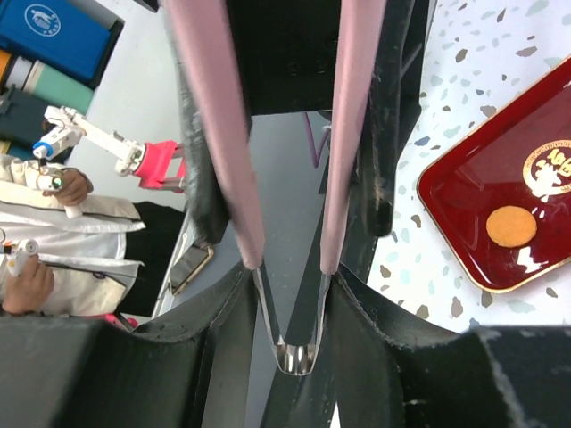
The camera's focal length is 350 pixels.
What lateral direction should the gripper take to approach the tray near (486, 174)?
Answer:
Right
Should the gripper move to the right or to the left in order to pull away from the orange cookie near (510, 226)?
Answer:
Left
